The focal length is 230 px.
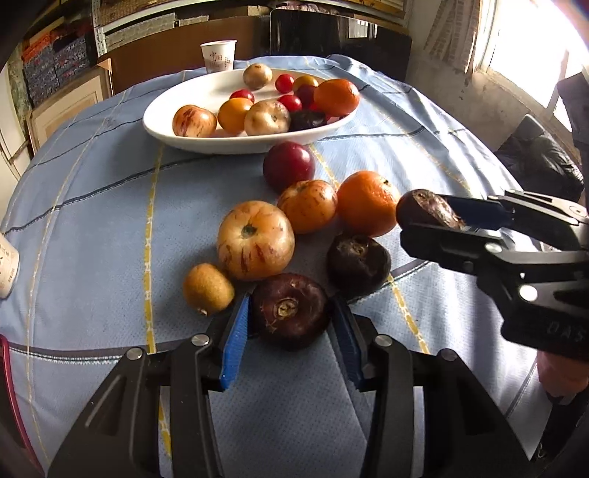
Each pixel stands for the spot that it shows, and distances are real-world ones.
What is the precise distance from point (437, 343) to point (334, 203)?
4.54 inches

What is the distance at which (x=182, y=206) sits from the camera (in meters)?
0.163

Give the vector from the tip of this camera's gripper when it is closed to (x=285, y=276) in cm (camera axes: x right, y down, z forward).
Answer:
(-0.3, -1.7, -1.2)

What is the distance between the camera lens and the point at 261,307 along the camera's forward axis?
108 mm

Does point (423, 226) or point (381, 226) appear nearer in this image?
point (423, 226)

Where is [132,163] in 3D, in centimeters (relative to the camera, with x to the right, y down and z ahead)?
(-17.4, -8.6, 19.2)

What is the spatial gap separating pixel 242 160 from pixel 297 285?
0.136 metres

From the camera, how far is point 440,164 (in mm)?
228

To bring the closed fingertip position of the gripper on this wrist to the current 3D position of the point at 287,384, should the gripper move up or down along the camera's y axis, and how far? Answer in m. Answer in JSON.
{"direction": "down", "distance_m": 0.039}

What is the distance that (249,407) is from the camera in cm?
9.2

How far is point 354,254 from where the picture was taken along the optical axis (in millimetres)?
126

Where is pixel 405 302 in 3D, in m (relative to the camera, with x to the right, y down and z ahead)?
(0.075, 0.040, 0.132)

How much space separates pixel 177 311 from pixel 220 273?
0.040 m

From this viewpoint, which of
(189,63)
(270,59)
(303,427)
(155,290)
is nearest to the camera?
(303,427)

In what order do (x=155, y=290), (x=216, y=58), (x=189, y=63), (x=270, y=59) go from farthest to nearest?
(x=189, y=63) → (x=270, y=59) → (x=216, y=58) → (x=155, y=290)

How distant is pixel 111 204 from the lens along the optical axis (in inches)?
6.30

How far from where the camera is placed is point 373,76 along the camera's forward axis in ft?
1.380

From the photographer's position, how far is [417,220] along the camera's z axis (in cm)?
10.5

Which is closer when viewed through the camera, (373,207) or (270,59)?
(373,207)

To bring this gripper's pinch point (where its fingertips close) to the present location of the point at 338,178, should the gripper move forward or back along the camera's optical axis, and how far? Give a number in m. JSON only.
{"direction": "forward", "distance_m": 0.063}

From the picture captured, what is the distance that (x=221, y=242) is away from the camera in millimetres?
120

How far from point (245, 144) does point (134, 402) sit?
0.173 metres

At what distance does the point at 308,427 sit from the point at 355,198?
0.134 meters

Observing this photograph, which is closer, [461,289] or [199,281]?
[199,281]

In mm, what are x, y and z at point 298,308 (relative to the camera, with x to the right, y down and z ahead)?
(4, 32, 108)

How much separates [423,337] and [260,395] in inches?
4.07

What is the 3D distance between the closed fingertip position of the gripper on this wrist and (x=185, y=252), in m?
0.077
